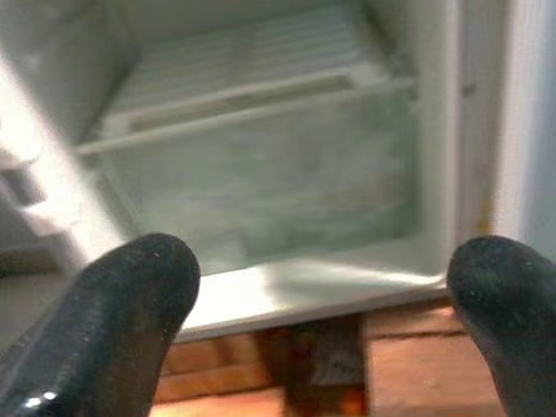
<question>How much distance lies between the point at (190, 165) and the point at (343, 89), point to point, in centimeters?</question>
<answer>19.6 centimeters</answer>
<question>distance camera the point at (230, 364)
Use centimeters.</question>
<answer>69.1 centimeters</answer>
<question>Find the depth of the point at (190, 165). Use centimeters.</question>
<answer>56.9 centimeters</answer>
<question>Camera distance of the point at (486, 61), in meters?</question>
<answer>0.359 meters</answer>
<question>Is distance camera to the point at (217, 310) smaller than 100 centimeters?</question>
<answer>yes</answer>
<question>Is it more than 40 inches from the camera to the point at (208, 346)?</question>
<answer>no</answer>
